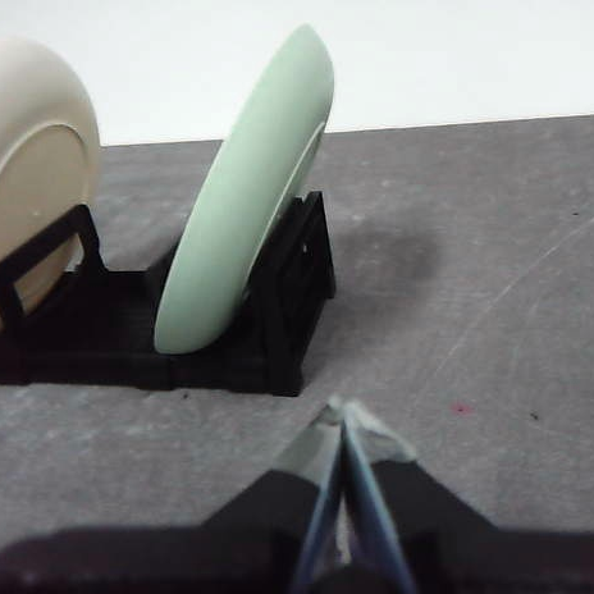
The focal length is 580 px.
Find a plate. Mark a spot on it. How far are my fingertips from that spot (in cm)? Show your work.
Where the fingertips would meet: pixel (343, 416), depth ≈ 13.4 cm
Plate: pixel (261, 165), depth ≈ 24.5 cm
Forward = object depth - fingertip depth = 24.5 - 13.4 = 11.1 cm
Right of the fingertips ≈ -3.5 cm
Down from the fingertips ≈ -8.5 cm
Straight-line distance = √(forward² + right² + down²) = √(11.1² + (-3.5)² + (-8.5)²) = 14.4 cm
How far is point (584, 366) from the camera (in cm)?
32.2
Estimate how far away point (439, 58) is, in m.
0.69
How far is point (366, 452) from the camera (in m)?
0.10
